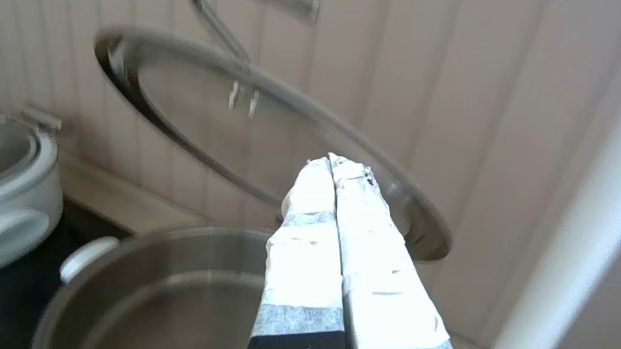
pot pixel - column 154, row 325
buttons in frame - No
